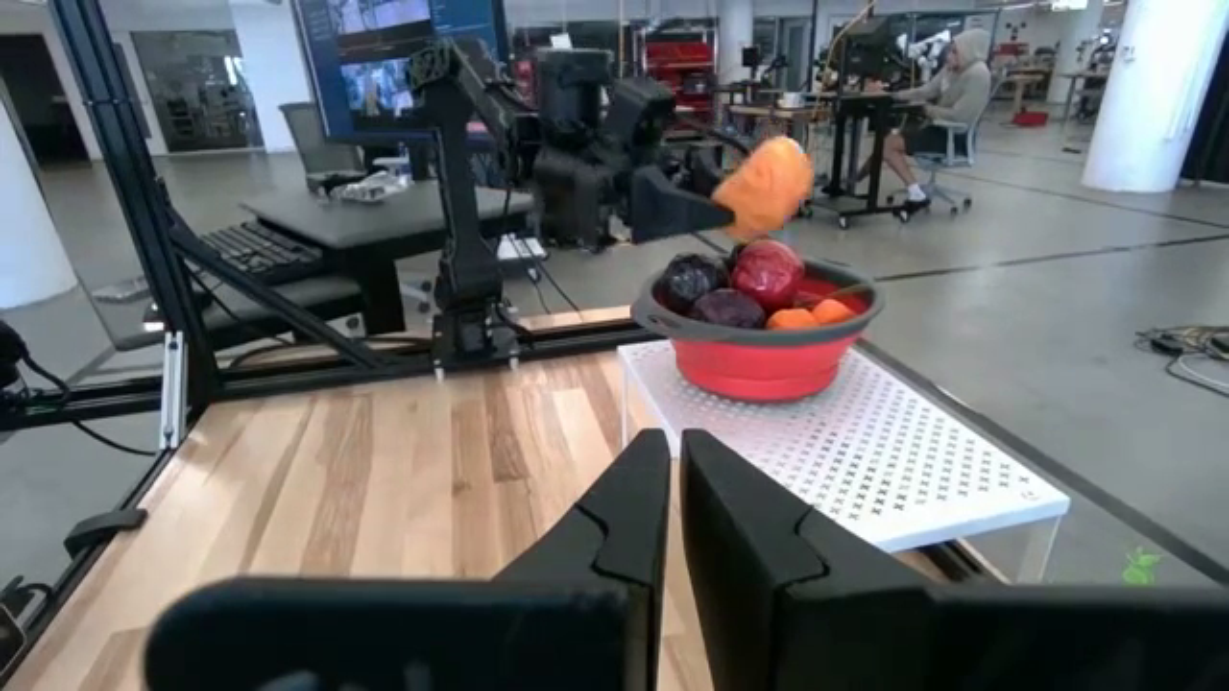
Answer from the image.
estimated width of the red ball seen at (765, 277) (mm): 58
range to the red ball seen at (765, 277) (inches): 20.2
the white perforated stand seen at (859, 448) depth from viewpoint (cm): 45.3
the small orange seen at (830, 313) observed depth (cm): 50.0
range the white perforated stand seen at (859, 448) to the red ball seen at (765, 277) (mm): 155
